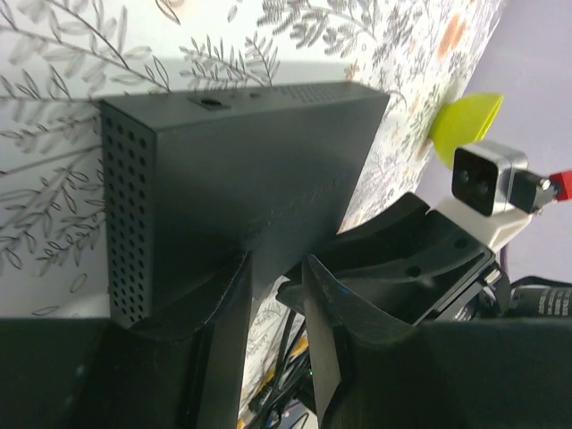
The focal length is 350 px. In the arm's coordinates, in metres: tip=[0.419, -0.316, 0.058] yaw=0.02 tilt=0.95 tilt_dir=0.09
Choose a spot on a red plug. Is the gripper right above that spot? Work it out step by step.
Red plug: at (563, 179)
Where the gripper would land: (254, 247)
Gap right in the image ≈ 0.166 m
Gap up in the image ≈ -0.020 m (measured in the arm's xy plane; from this camera angle, the point appears above the landing spot)
Image right, in the arm's axes = (cos(yaw), sin(yaw)) = (cos(0.02), sin(0.02)) = (1.000, 0.020)
Image up, in the arm's axes = (-sin(yaw), cos(yaw)) = (-0.020, 1.000)
Move = gap right · image right + gap up · image up = 0.166 · (1.000, 0.020) + (-0.020) · (-0.020, 1.000) = (0.166, -0.017) m
Goal = tip + move = (0.419, -0.316) + (0.166, -0.017) = (0.585, -0.333) m
Length of the move = √(0.166² + (-0.017)²) = 0.167 m
Lined up (within 0.02 m)? 0.167 ≥ 0.02, so no
